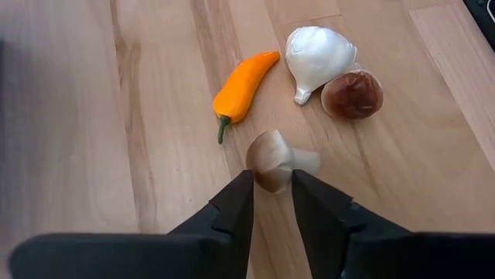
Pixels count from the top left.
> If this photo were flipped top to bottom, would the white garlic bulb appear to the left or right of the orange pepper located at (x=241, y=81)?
Right.
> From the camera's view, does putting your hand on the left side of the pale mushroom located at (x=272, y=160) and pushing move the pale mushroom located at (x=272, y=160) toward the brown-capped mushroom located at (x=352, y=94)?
Yes.
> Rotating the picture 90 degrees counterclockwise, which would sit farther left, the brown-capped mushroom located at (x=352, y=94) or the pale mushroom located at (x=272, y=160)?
The brown-capped mushroom.
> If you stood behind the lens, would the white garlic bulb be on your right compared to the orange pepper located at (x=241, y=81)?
Yes.
